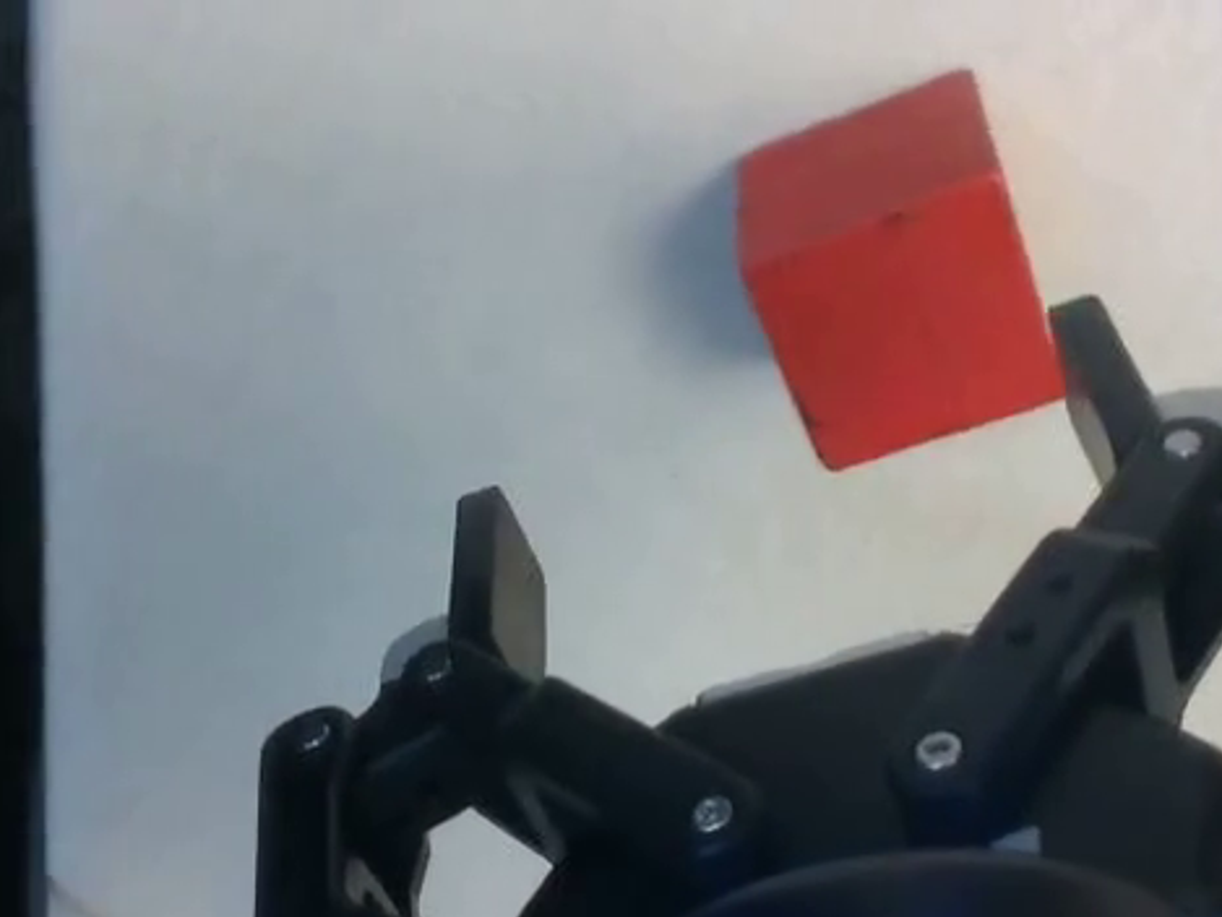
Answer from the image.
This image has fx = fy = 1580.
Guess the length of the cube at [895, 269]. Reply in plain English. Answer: It's about 6.7 centimeters long.
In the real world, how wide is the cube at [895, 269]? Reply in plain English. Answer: It's about 4.8 centimeters across.
